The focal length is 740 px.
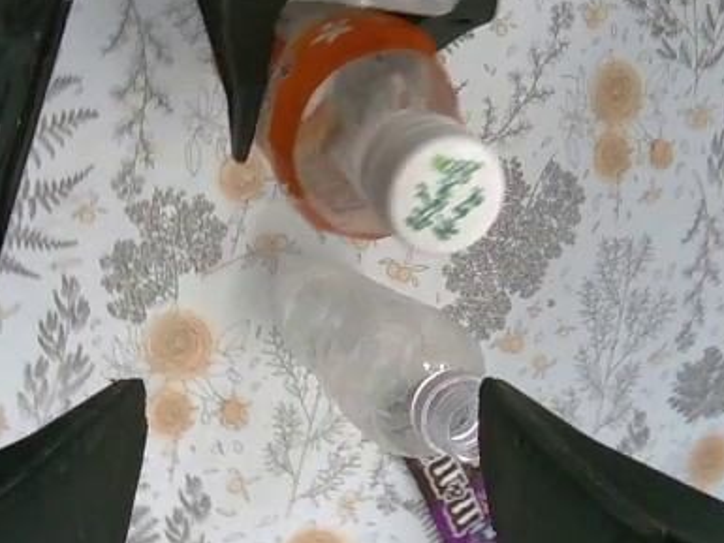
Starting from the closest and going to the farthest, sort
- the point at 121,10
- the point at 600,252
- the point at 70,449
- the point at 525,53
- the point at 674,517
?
the point at 674,517 < the point at 70,449 < the point at 121,10 < the point at 525,53 < the point at 600,252

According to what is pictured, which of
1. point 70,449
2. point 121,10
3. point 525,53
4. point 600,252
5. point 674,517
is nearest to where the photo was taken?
point 674,517

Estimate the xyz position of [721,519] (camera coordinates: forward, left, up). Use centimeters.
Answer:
(7.9, -3.8, -2.6)

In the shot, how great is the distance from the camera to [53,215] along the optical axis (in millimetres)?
398

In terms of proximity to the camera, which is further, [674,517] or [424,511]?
[424,511]

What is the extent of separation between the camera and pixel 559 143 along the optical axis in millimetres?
492

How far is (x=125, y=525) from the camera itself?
0.126 meters

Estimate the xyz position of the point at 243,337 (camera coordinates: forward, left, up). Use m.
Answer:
(0.443, 0.072, -0.040)

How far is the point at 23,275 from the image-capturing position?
39.7cm

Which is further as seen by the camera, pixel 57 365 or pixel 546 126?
pixel 546 126

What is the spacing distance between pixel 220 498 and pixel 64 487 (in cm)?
37.6

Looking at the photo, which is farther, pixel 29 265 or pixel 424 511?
pixel 424 511

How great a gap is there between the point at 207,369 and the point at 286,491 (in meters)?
0.097

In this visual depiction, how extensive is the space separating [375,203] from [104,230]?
27.1 cm

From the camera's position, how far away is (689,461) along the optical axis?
1.858 ft

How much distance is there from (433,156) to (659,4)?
0.406m

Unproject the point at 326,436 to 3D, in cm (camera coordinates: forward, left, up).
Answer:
(46.9, 2.3, -10.6)

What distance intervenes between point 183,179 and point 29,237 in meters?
0.091

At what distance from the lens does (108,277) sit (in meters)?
0.412

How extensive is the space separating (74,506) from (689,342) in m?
0.529

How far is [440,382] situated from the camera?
0.271 metres

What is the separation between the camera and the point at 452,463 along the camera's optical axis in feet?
1.575

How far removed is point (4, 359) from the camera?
400 mm
